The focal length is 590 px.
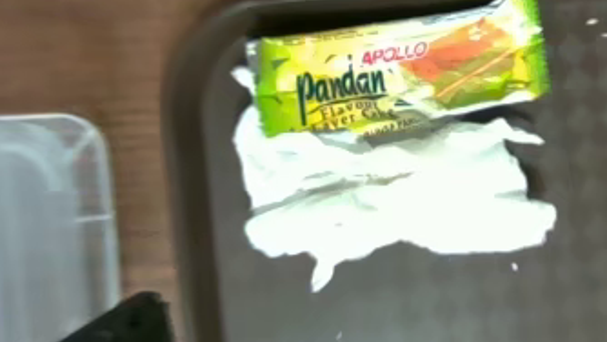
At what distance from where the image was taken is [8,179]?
27.9cm

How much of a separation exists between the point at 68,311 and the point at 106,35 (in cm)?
12.3

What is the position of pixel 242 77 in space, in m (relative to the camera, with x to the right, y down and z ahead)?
(-0.027, -0.043, 0.273)

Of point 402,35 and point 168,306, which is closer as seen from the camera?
point 402,35

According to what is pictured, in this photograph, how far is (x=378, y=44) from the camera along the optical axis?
0.868 ft

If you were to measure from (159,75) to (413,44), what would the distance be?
11.8cm

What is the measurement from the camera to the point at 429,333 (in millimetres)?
279

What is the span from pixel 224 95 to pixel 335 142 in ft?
0.184

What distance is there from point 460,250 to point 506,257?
0.023 m

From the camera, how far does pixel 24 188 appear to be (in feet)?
0.917

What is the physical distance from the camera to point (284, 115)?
267 millimetres

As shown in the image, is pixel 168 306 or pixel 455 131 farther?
pixel 168 306

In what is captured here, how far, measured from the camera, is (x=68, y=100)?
0.929 ft

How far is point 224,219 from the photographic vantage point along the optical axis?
27.9cm

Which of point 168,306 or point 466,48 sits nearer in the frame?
point 466,48

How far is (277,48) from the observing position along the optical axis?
0.262m

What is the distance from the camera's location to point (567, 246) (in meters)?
0.276

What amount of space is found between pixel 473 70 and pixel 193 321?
171mm

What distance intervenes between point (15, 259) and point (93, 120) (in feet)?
0.221

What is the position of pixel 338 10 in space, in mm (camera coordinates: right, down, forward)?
(17, -77, 279)

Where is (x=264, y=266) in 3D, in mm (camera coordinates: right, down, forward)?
(-16, 43, 279)
